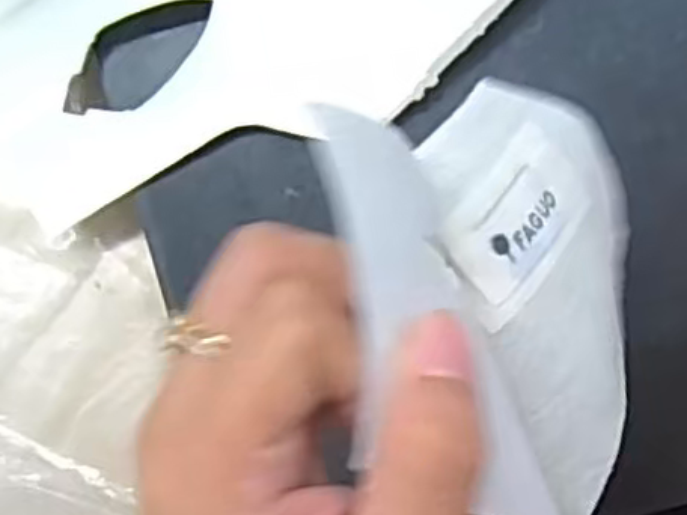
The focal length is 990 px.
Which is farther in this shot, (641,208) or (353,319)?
(641,208)

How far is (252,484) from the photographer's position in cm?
17.9

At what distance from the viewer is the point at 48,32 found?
0.338 metres

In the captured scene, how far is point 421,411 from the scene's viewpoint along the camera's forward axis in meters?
0.180

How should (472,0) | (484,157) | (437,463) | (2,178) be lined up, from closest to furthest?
(437,463)
(484,157)
(472,0)
(2,178)

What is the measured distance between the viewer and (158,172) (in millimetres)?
342

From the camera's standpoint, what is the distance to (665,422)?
32.1 centimetres

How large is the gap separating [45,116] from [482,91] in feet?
0.519

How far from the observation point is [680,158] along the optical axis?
32.3cm

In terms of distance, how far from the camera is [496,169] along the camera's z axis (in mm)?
262

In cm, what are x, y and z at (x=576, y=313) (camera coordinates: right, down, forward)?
(6.4, 1.6, 27.0)

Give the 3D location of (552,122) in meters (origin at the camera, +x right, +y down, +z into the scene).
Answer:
(0.060, -0.039, 0.282)

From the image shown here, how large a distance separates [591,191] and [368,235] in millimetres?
111

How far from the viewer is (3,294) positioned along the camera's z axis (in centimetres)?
37.2

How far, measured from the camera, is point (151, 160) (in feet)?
1.119

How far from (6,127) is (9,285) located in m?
0.059

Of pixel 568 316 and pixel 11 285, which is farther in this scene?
pixel 11 285

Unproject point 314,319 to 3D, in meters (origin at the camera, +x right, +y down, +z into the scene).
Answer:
(-0.005, 0.011, 0.182)

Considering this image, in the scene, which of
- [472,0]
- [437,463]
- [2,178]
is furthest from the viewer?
[2,178]

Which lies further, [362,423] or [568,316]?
[568,316]

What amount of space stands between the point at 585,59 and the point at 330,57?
0.277 feet

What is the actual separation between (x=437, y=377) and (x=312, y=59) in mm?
172

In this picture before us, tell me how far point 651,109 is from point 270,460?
0.661ft
